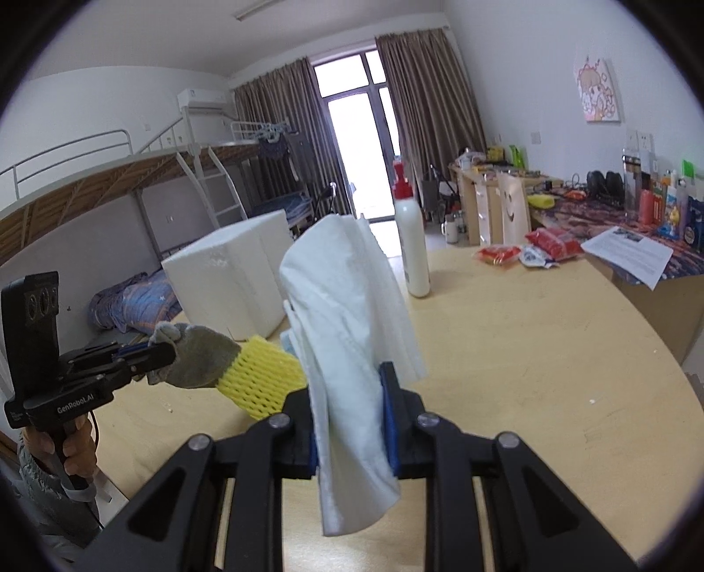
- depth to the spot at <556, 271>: 14in.
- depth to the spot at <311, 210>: 139in.
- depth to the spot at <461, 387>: 9in.
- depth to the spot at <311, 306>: 5in.
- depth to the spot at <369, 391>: 4in.
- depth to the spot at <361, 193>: 144in.
